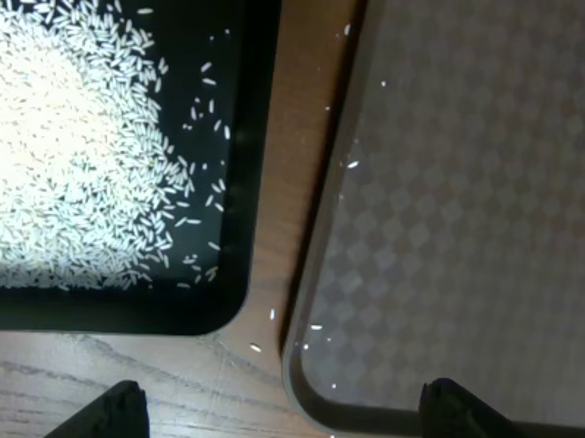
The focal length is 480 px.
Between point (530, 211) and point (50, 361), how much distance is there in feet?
0.967

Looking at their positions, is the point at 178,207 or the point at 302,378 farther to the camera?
the point at 302,378

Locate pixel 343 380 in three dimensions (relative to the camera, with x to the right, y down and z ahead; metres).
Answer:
(0.031, 0.098, 0.286)

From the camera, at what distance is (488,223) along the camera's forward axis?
0.299 meters

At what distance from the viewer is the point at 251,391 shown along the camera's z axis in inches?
10.74

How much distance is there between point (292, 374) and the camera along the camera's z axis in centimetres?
27.2

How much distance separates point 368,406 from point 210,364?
0.104 metres

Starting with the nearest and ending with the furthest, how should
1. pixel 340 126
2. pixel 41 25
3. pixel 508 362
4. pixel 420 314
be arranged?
pixel 41 25
pixel 340 126
pixel 420 314
pixel 508 362

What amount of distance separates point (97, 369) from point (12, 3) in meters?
0.183

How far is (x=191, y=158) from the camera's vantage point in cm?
24.6

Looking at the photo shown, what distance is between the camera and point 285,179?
0.862 feet

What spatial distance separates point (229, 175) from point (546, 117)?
7.88 inches

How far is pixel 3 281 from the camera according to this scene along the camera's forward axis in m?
0.228

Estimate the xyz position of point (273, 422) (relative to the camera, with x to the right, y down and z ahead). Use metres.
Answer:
(-0.012, 0.122, 0.279)

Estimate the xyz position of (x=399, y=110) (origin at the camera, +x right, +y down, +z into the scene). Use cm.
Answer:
(6.0, -6.1, 27.3)

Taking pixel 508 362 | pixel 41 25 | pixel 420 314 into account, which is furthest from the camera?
pixel 508 362

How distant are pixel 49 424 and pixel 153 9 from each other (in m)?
0.220

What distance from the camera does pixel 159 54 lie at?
9.27 inches

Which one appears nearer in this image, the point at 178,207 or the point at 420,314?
the point at 178,207

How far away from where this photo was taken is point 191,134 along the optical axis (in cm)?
24.4

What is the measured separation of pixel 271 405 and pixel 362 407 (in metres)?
0.058

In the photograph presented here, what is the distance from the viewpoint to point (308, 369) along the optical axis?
0.914ft

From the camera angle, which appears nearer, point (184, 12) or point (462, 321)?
point (184, 12)
